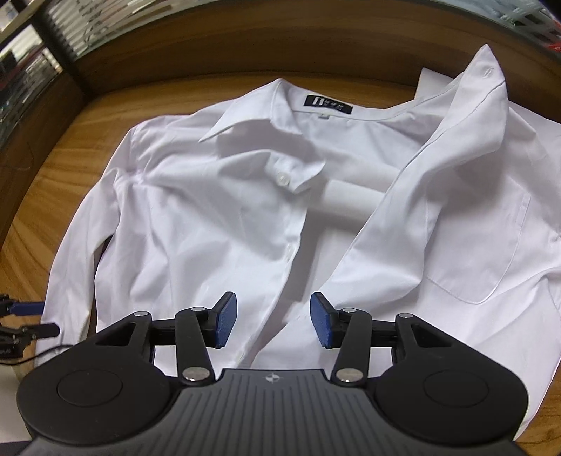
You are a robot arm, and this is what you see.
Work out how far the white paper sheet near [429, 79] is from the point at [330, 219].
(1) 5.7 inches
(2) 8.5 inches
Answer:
2
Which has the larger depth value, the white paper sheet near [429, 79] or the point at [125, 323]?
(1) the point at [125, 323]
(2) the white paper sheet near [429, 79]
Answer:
2
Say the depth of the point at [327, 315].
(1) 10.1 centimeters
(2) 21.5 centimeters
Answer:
1
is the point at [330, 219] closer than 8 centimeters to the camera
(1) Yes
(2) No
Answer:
2
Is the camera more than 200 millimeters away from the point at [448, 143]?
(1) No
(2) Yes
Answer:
1
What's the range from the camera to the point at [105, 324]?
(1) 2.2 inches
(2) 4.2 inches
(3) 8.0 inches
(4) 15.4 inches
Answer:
3
